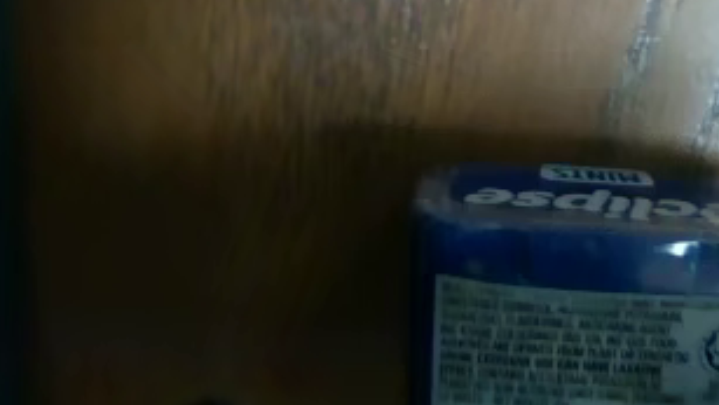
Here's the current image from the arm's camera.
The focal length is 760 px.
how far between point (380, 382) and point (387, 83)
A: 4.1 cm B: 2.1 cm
A
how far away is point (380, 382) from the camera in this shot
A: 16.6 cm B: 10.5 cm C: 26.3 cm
B
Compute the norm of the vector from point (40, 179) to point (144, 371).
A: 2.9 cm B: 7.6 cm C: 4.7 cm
A
